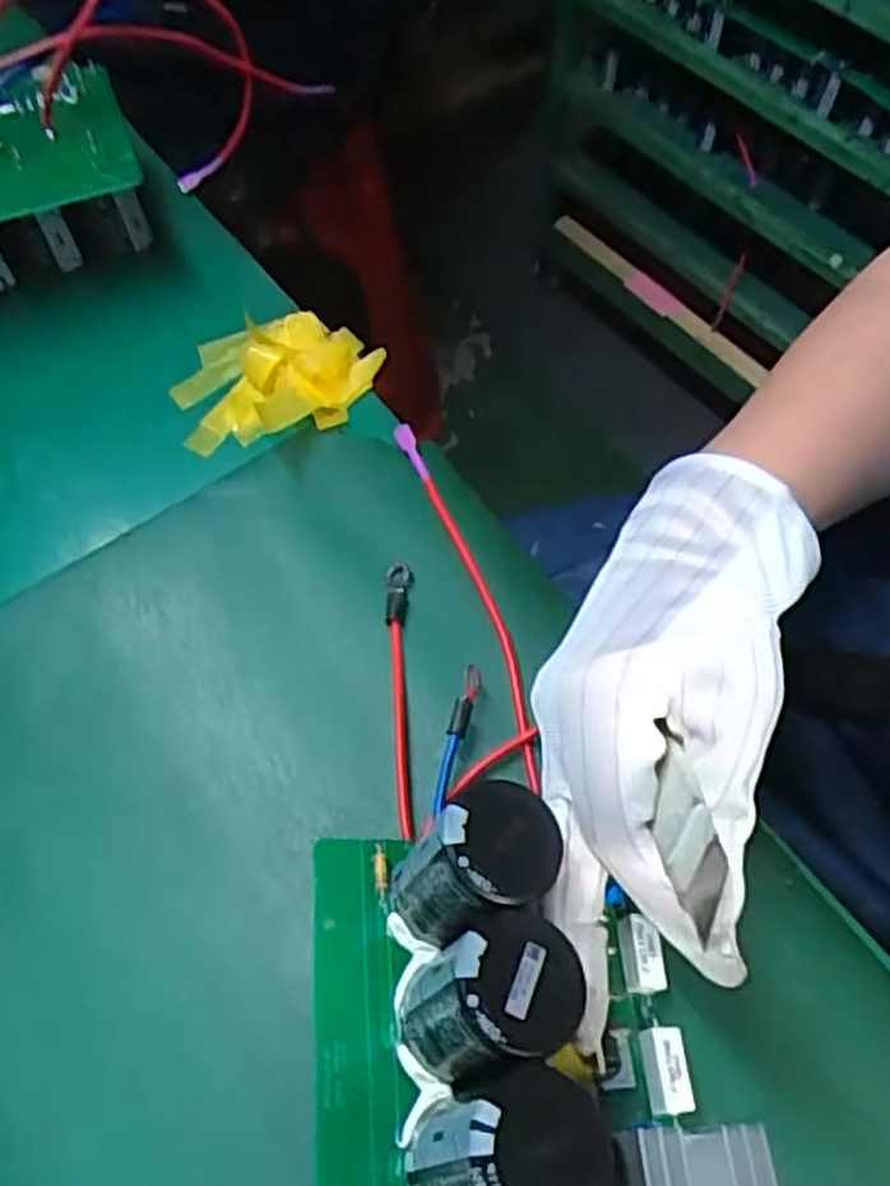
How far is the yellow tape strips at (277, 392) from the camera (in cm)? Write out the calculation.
Opposite edges: (173, 401), (385, 354)
True size ≈ 10.3 cm
Apparent size = √((385 - 173)² + (401 - 354)²) = 217 px
Focal length ≈ 890 px
Depth = focal length × true size / apparent size = 890 × 10.3 / 217 = 42.2 cm
